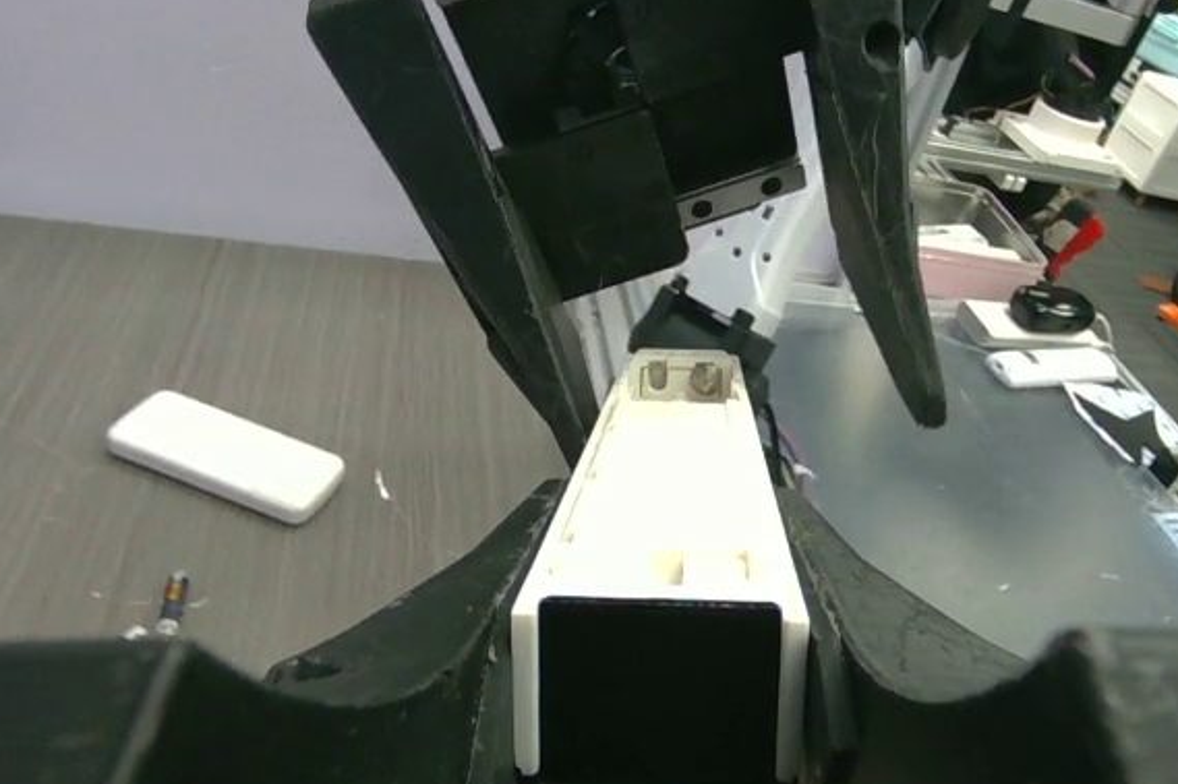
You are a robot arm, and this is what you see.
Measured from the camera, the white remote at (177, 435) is 54.5 cm away.
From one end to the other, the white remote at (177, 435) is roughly 13.7 cm.
